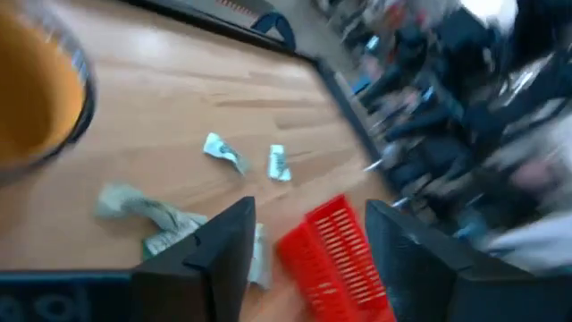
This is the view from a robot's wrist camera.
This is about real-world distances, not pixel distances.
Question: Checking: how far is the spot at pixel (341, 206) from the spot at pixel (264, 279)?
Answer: About 5.7 in.

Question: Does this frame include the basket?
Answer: Yes.

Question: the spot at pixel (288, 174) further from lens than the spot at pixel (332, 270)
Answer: Yes.

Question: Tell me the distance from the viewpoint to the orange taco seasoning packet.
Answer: No orange taco seasoning packet in view.

